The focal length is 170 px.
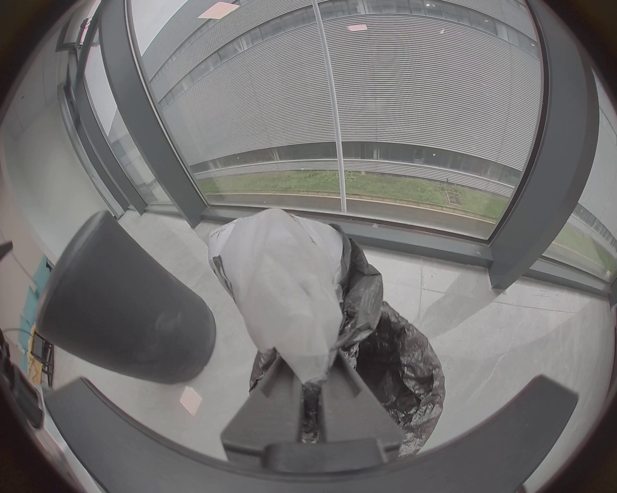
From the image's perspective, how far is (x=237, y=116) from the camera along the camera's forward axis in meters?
0.463

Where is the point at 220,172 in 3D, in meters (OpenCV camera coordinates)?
(-0.424, -0.360, 0.704)

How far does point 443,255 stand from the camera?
18.04 inches

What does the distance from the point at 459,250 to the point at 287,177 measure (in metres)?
0.654

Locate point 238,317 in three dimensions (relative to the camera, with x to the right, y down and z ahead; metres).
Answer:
(-0.224, 0.225, 0.486)

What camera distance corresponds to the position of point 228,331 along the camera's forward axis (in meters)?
0.456

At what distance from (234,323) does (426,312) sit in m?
0.569

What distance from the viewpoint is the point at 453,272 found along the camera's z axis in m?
0.435

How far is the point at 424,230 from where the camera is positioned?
50.9 cm

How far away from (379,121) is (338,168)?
186mm

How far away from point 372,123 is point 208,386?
2.789ft

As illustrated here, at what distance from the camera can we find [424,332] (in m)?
0.355

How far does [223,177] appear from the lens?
72.5 cm

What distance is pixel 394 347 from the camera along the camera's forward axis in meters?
0.188

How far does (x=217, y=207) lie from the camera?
907 mm

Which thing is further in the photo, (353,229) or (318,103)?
(353,229)

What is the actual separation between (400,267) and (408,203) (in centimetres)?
20.9

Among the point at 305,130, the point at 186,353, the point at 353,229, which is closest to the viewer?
the point at 186,353

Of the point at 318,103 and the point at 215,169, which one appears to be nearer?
the point at 318,103

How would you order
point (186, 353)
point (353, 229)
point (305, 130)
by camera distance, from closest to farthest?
1. point (186, 353)
2. point (305, 130)
3. point (353, 229)

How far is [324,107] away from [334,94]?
44 mm

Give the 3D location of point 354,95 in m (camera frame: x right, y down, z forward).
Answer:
(0.114, -0.378, 0.318)

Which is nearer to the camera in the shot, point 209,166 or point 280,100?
point 280,100
